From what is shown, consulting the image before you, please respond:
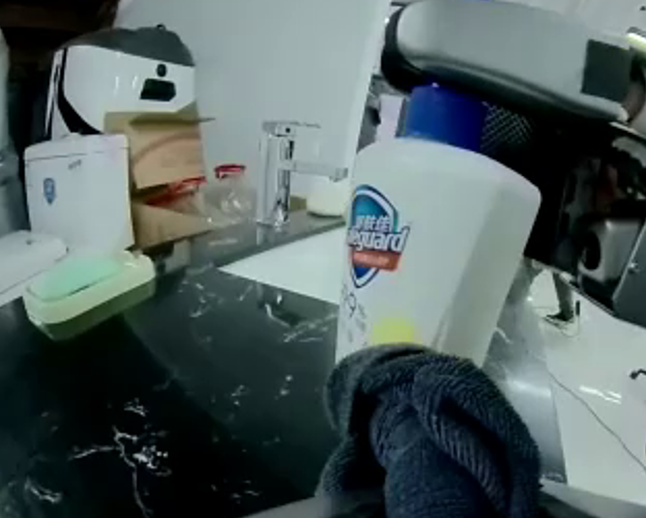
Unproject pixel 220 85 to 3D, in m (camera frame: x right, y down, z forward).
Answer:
(-0.473, -0.736, 1.392)

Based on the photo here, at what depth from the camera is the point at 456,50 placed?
0.084 metres

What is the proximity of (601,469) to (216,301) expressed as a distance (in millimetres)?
1585

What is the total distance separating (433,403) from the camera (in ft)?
0.245

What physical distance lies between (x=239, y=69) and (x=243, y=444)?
151.2cm

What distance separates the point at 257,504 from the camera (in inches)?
4.73

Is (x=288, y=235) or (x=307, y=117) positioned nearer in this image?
(x=288, y=235)

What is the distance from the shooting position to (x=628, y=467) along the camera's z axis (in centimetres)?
73.6

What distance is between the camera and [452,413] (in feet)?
0.234

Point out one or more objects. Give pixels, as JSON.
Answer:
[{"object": "white soap dispenser", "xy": [425, 249]}]

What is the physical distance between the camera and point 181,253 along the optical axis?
422 mm

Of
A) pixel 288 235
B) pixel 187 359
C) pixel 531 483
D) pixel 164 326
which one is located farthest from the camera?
pixel 288 235

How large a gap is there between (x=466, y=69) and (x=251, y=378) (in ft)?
0.648

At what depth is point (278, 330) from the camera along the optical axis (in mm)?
259

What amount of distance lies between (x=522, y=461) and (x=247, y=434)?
0.141 meters

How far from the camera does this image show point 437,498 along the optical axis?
2.37 inches

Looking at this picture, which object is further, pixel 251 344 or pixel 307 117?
pixel 307 117

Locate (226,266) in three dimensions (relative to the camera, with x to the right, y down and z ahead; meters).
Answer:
(-0.114, 0.007, 0.397)
